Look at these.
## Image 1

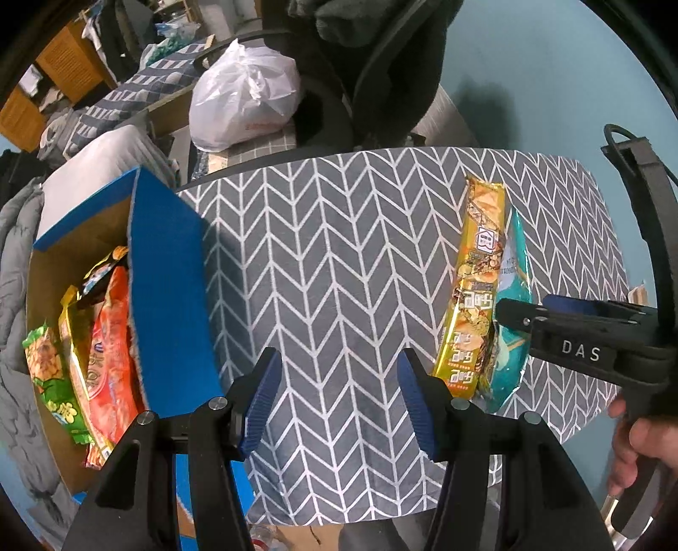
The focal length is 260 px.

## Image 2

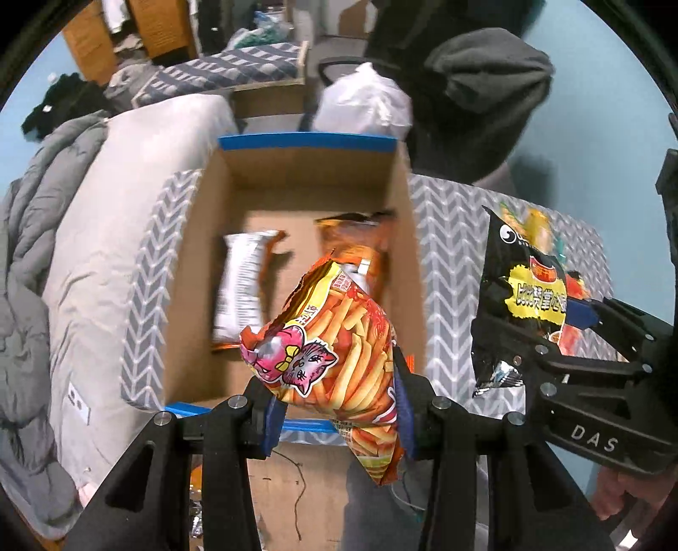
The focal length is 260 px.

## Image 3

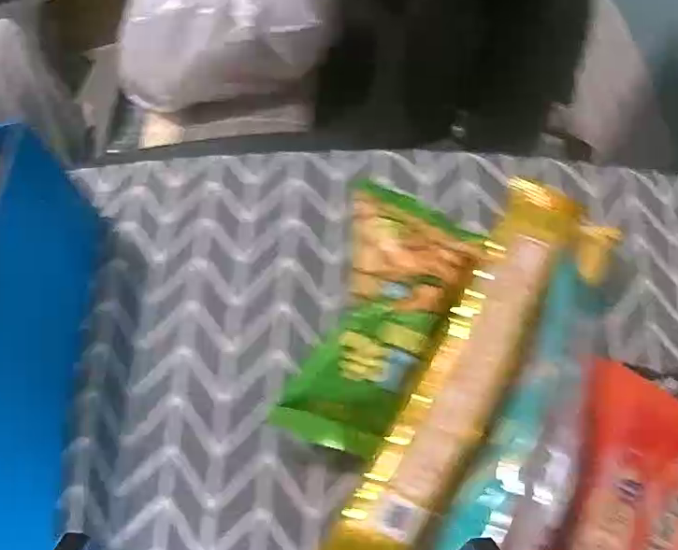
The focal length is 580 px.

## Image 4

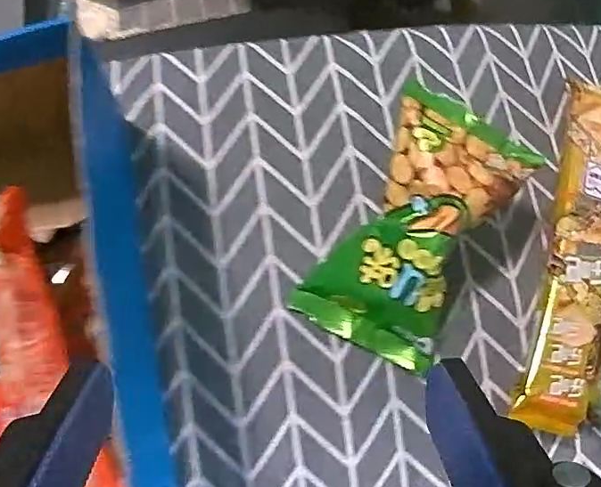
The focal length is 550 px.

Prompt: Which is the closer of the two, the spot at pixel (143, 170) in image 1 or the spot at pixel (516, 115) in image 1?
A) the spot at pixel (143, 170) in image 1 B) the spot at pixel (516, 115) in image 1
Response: A)

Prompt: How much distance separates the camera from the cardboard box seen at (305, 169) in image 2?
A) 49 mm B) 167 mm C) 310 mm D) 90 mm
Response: C)

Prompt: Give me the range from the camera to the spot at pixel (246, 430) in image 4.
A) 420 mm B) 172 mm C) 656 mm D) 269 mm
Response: D)

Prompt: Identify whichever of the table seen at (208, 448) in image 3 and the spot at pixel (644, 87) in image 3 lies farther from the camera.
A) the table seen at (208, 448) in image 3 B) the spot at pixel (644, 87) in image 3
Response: B)

